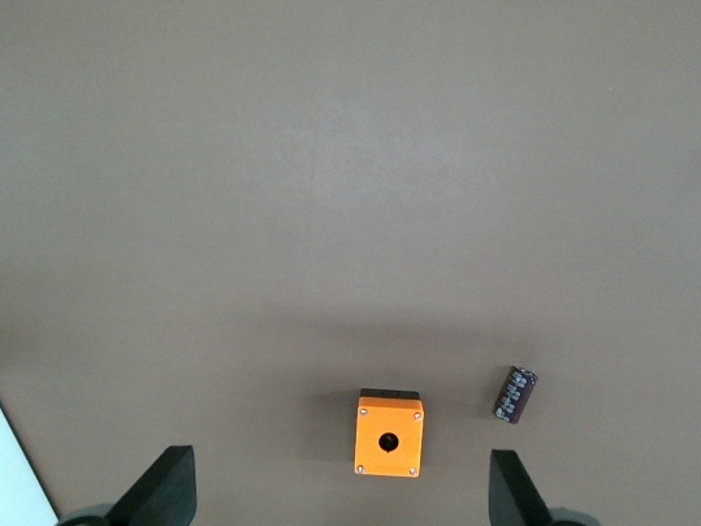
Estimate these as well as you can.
quick q: point (531, 73) under 26cm from the cam? no
How far from the camera would you say point (593, 85) is? [cm] A rough figure will do. 56
Can you tell how far point (628, 130) is from the camera? [cm] A rough figure will do. 56
I want to know how far point (358, 25) is from the camera. [cm] A rough figure will do. 57
Work out how far point (21, 251) is from the camera's viewpoint. [cm] A rough figure will do. 61
